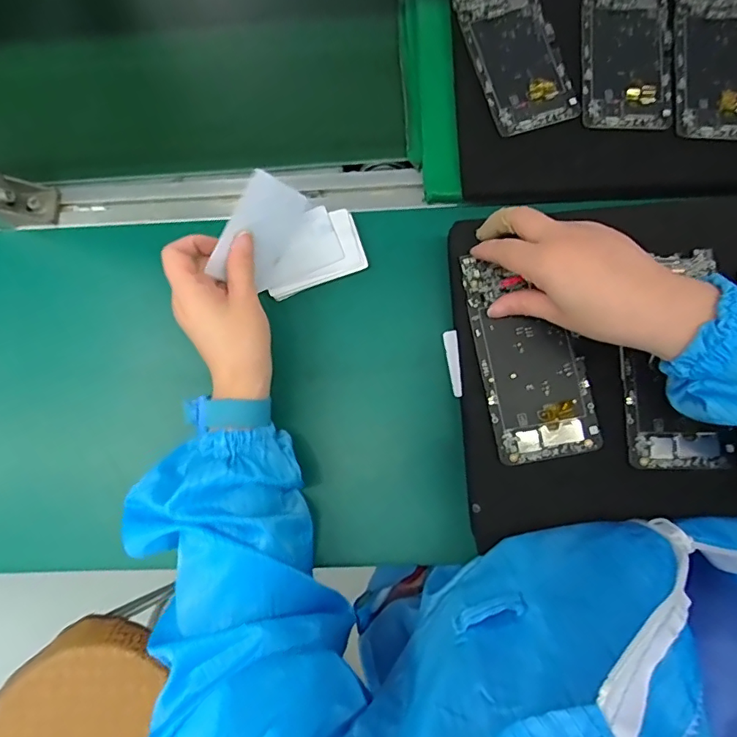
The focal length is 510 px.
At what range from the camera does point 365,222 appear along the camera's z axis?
455 millimetres

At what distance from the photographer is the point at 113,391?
0.554 metres

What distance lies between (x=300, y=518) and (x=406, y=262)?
23.1 centimetres

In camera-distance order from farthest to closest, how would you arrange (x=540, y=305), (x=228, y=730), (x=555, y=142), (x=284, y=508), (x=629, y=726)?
1. (x=555, y=142)
2. (x=284, y=508)
3. (x=540, y=305)
4. (x=228, y=730)
5. (x=629, y=726)

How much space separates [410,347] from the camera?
461 millimetres

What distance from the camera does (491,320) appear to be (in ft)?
1.233

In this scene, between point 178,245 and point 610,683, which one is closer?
point 610,683

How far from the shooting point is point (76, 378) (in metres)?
0.536

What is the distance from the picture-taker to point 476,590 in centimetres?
30.7

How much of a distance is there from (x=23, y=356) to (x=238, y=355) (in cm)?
28.1

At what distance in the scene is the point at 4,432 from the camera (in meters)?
0.503

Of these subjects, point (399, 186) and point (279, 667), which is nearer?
point (279, 667)

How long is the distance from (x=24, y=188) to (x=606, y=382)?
20.71 inches

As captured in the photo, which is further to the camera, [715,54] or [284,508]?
[715,54]

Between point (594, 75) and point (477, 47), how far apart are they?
105mm

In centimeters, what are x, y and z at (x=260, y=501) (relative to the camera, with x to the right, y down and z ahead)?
(-7.6, 9.3, 36.6)

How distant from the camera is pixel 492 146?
1.409 ft

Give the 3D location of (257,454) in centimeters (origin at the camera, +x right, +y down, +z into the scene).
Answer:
(-7.7, 5.9, 36.2)

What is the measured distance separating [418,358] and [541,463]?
146 mm

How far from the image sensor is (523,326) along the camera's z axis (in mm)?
372

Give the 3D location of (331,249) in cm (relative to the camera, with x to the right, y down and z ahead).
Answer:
(-3.2, -10.4, 44.3)

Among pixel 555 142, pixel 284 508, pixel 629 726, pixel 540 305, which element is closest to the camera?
pixel 629 726

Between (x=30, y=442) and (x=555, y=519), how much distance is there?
48.8cm
